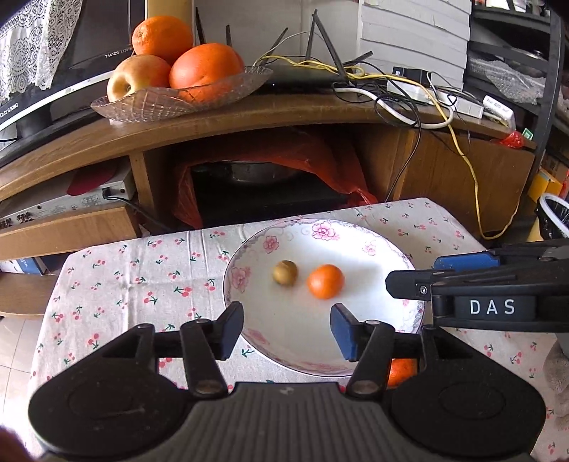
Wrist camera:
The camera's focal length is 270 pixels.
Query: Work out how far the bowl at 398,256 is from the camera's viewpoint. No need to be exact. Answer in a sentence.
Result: The image puts the bowl at 398,256 at a depth of 0.26 meters.
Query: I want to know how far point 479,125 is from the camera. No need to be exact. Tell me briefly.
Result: The range from the camera to point 479,125 is 0.37 meters.
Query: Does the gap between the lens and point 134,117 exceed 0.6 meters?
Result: Nope.
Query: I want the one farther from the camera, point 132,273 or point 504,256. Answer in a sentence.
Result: Measured from the camera, the farther of point 132,273 and point 504,256 is point 132,273.
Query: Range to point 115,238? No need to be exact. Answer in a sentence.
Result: From the viewpoint of this photo, point 115,238 is 0.29 meters away.
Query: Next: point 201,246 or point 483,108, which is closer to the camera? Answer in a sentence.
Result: Of point 201,246 and point 483,108, the lower depth value goes to point 201,246.
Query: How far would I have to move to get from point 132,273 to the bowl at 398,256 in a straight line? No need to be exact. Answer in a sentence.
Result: The direct distance between point 132,273 and the bowl at 398,256 works out to 0.29 meters.
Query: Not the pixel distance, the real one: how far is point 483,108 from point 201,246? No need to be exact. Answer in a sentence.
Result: The direct distance between point 483,108 and point 201,246 works out to 0.67 meters.
